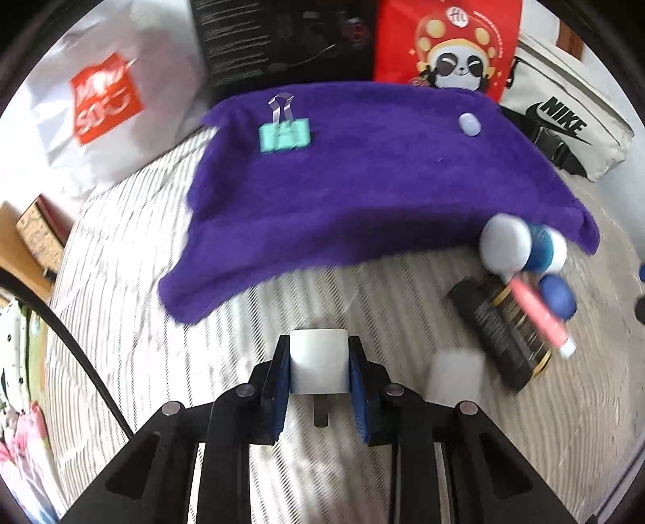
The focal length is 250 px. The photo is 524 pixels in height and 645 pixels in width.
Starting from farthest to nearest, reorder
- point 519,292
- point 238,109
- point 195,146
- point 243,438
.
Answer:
point 195,146 > point 238,109 > point 519,292 > point 243,438

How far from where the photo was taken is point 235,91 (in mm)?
222

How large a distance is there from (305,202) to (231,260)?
0.235 ft

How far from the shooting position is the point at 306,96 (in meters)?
0.215

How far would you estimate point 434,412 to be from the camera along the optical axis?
6.9 cm

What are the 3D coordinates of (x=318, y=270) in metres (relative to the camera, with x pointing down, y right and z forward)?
(-0.006, 0.000, 0.150)

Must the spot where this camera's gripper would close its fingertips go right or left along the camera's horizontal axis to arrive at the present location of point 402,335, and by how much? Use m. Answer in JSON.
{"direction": "right", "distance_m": 0.047}

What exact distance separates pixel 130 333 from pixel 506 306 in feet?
0.835

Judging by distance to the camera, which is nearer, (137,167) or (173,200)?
(173,200)

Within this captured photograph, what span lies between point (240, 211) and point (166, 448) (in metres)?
0.142

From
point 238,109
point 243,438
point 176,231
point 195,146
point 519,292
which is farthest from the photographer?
point 195,146

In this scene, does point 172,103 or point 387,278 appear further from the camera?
point 172,103

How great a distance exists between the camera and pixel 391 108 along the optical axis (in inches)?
8.93

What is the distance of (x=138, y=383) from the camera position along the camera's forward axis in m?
0.121

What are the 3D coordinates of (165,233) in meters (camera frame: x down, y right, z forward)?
(-0.039, -0.127, 0.174)

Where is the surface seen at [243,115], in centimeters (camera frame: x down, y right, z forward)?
(-16.4, -7.5, 19.9)

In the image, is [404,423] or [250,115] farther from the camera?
[250,115]

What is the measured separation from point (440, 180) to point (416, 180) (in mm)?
23

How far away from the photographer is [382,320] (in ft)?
0.441

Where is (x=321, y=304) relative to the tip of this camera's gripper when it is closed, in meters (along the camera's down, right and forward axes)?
(-0.021, 0.002, 0.010)

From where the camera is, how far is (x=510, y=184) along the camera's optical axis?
0.582ft

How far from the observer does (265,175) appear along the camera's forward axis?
0.183 m

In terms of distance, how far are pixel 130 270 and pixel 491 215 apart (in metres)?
0.267

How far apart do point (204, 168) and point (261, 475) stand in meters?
0.195

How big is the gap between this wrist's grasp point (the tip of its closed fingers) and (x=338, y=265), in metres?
0.049

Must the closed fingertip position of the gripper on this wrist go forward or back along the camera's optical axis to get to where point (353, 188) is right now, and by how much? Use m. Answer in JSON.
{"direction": "forward", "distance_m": 0.042}

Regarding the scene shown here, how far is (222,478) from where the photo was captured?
42 millimetres
